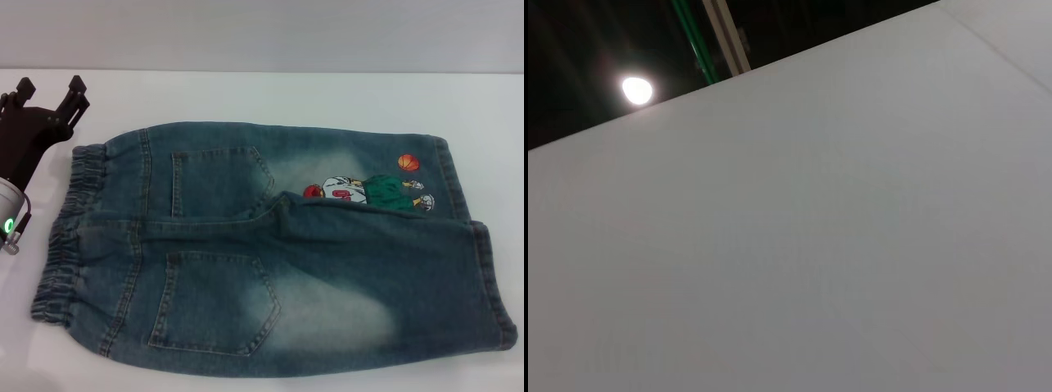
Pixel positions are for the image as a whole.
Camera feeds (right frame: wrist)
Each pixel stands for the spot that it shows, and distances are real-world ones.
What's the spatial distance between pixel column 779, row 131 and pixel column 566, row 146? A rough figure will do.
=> 44cm.
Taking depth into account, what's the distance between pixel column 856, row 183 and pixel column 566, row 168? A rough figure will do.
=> 54cm.
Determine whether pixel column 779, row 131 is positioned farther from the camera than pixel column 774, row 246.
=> Yes.
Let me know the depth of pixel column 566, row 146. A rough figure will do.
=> 100cm.
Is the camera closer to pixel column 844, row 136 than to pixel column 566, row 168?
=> Yes.
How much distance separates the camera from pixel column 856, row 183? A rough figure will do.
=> 73cm.
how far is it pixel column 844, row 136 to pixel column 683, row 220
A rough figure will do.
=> 28cm.
